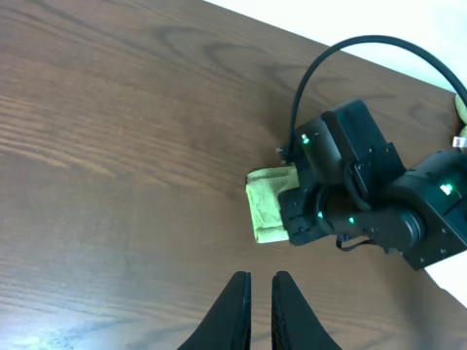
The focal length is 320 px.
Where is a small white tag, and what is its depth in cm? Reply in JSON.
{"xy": [461, 141], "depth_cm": 67.6}
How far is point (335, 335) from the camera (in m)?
0.49
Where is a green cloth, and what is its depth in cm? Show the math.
Pixel: (269, 181)
Endpoints: (270, 168), (277, 240)
Apparent size = sqrt((277 - 270)^2 + (240 - 168)^2) = 72 px
Physical size: about 11.8 cm
Distance from the camera = focal length * physical size / apparent size = 320 * 11.8 / 72 = 52.4 cm
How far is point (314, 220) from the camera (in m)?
0.36
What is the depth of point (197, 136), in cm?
50.2
